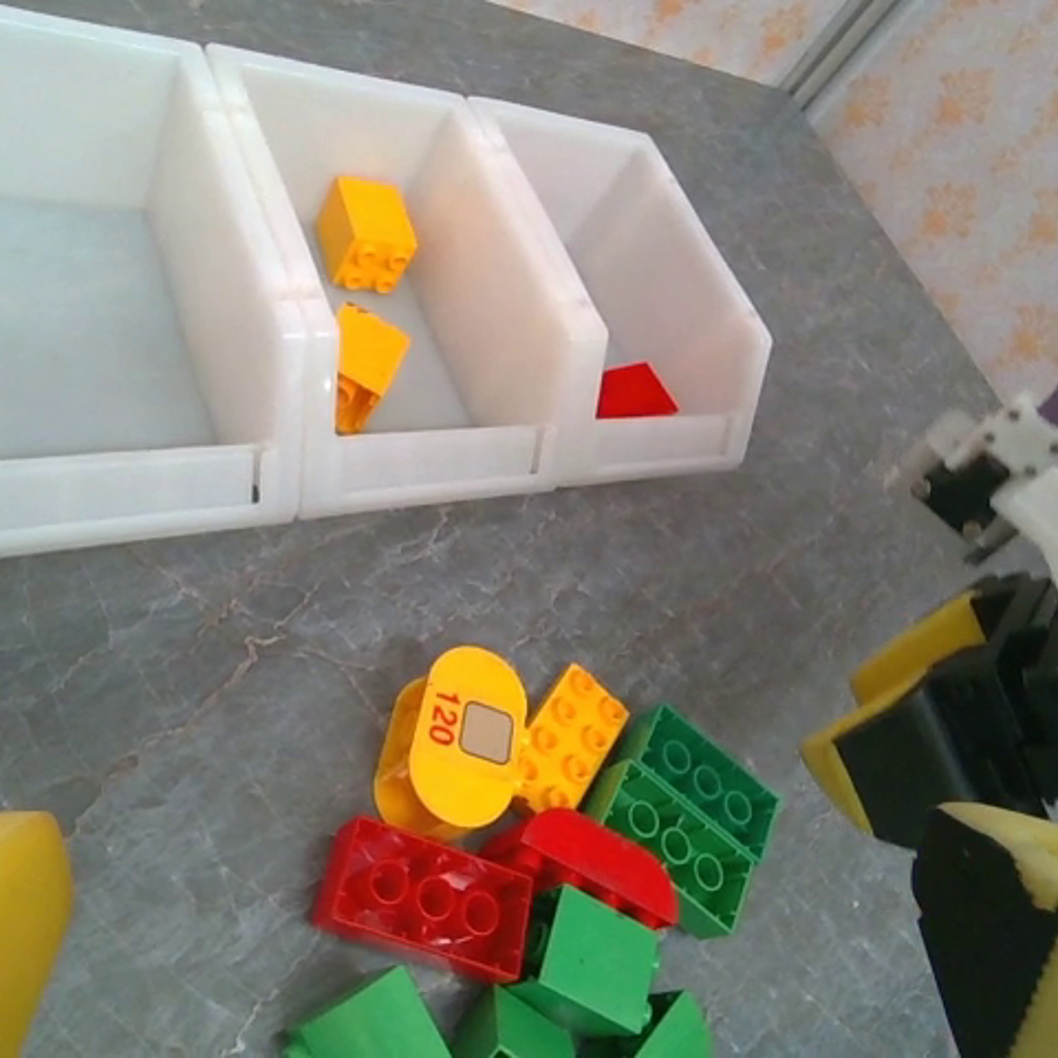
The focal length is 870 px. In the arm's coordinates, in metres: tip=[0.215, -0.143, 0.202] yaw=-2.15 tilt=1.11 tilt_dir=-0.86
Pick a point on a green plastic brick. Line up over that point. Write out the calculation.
Green plastic brick: at (708, 865)
Going straight down, the gripper lands at: (149, 1003)
Offset right in the picture ≈ 0.189 m
Offset up in the picture ≈ 0.052 m
Picture right, in the arm's axes = (cos(yaw), sin(yaw)) = (cos(-2.15), sin(-2.15)) = (-0.547, -0.837)
Picture up, in the arm's axes = (-sin(yaw), cos(yaw)) = (0.837, -0.547)
Move = offset right * picture right + offset up * picture up = 0.189 * (-0.547, -0.837) + 0.052 * (0.837, -0.547) = (-0.060, -0.187) m
Goal = tip + move = (0.215, -0.143) + (-0.060, -0.187) = (0.155, -0.330) m
Length of the move = sqrt((-0.060)^2 + (-0.187)^2) = 0.196 m
Lined up before the move (within 0.02 m)? 0.196 >= 0.02, so no
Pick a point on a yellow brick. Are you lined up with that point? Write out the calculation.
Yellow brick: at (364, 225)
Going straight down, the gripper lands at: (149, 1003)
Offset right in the picture ≈ 0.027 m
Offset up in the picture ≈ 0.307 m
Picture right, in the arm's axes = (cos(yaw), sin(yaw)) = (cos(-2.15), sin(-2.15)) = (-0.547, -0.837)
Picture up, in the arm's axes = (-sin(yaw), cos(yaw)) = (0.837, -0.547)
Move = offset right * picture right + offset up * picture up = 0.027 * (-0.547, -0.837) + 0.307 * (0.837, -0.547) = (0.242, -0.191) m
Goal = tip + move = (0.215, -0.143) + (0.242, -0.191) = (0.457, -0.334) m
Length of the move = sqrt(0.242^2 + (-0.191)^2) = 0.308 m
Lined up (within 0.02 m)? 0.308 >= 0.02, so no
